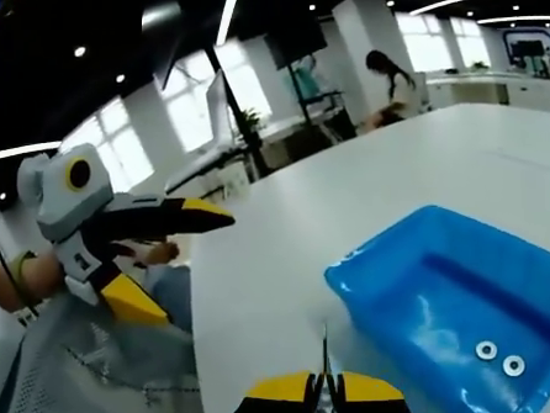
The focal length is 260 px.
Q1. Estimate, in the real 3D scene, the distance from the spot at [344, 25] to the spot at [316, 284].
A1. Roughly 445.2 cm in a straight line.

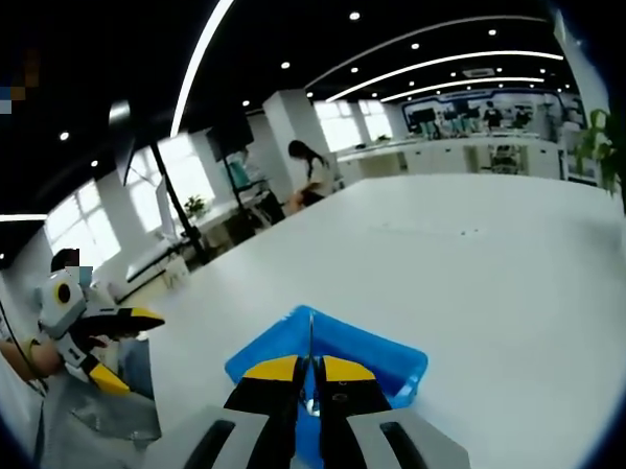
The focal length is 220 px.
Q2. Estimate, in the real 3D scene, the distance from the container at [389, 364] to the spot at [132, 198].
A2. Roughly 446.6 cm in a straight line.

